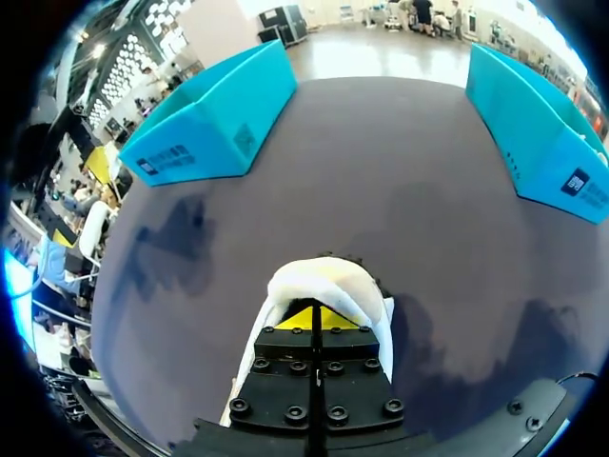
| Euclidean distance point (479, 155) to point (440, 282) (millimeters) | 209 |
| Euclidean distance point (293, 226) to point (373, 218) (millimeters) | 90 |
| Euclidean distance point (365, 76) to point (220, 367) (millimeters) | 606 |
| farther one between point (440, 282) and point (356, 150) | point (356, 150) |
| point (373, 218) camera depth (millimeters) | 210 |
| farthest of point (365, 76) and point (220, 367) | point (365, 76) |
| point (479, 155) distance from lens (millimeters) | 210 |
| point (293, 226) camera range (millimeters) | 229 |
